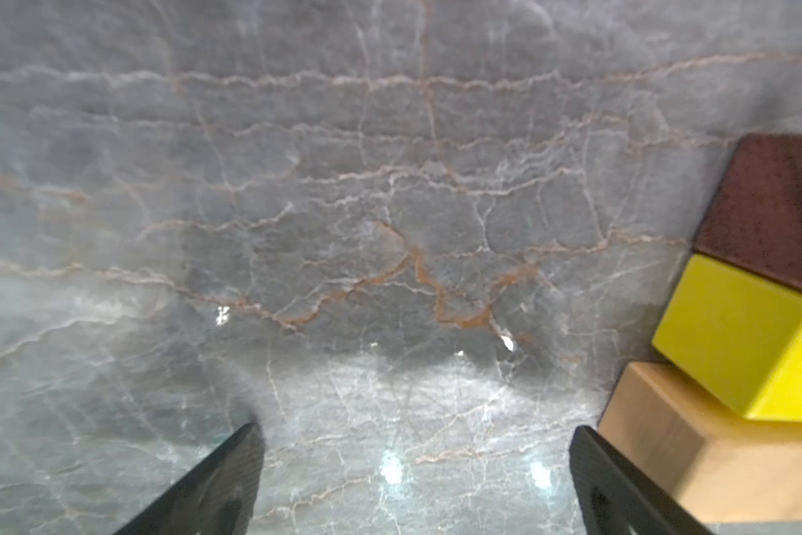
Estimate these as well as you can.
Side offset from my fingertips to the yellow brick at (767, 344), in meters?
0.081 meters right
